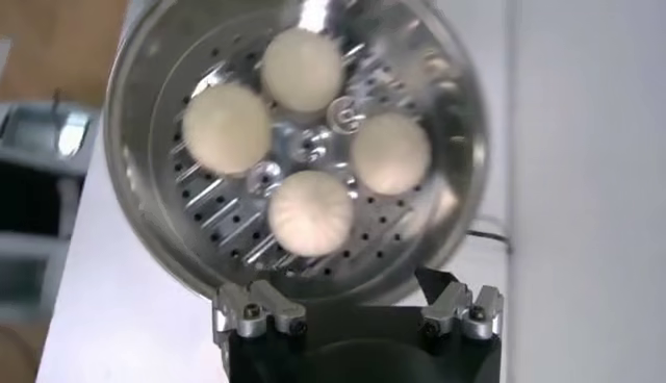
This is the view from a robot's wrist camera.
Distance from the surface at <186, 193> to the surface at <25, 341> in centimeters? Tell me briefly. Close to 113 cm.
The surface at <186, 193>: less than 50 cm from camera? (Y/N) Y.
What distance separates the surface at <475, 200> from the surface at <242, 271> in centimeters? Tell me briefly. approx 21 cm
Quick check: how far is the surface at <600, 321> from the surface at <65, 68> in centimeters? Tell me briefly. 151 cm
